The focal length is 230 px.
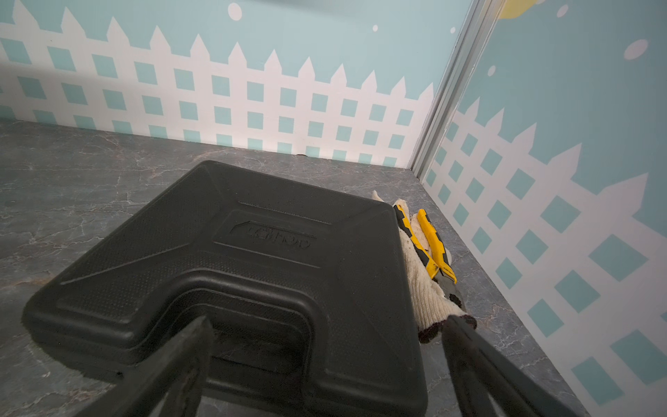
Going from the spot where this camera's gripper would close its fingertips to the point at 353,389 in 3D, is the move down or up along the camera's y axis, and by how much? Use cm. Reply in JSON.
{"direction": "down", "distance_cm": 4.3}

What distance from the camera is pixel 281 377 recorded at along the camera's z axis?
0.14 metres

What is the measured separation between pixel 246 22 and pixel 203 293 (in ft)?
1.31

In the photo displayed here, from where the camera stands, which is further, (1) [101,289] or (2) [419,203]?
(2) [419,203]

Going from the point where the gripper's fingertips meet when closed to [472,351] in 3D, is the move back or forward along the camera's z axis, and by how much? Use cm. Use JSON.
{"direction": "back", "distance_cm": 2.2}

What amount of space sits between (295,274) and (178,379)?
101 millimetres

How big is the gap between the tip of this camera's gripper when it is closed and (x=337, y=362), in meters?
0.05

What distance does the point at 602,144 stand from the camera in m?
0.24

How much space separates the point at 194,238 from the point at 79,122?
46.4 centimetres

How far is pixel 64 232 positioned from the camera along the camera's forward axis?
0.775 feet

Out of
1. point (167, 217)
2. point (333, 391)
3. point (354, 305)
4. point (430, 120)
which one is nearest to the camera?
point (333, 391)

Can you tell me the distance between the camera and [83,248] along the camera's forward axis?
0.744 ft

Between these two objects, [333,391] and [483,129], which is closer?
[333,391]

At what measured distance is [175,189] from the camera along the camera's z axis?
0.22 metres

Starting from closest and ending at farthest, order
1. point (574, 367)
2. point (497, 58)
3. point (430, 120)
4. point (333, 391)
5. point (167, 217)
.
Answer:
point (333, 391) → point (167, 217) → point (574, 367) → point (497, 58) → point (430, 120)

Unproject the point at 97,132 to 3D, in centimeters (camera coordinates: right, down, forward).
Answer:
(-38.7, -10.9, 39.0)

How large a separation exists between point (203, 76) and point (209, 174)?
26.4 cm

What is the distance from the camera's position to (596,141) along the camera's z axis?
24.3 cm

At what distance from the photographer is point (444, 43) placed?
426mm

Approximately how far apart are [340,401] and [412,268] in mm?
143

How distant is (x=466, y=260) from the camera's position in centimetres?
31.5

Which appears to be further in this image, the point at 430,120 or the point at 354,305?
the point at 430,120

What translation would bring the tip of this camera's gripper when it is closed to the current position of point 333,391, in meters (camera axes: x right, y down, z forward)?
(0.002, 0.044, 0.029)

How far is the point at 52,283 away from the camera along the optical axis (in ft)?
0.45

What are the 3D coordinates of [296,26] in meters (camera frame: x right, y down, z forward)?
(-0.053, -0.272, 0.388)

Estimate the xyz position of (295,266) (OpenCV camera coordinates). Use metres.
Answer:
(-0.025, 0.045, 0.175)

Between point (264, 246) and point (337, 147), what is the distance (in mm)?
364
